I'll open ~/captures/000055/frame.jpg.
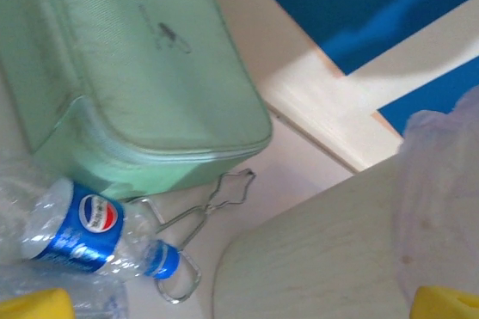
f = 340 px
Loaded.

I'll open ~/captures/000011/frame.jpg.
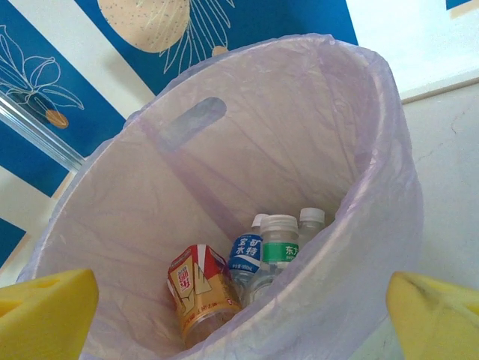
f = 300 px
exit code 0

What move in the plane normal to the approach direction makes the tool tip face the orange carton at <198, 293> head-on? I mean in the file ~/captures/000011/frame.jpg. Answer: 4 centimetres to the left and 14 centimetres down.
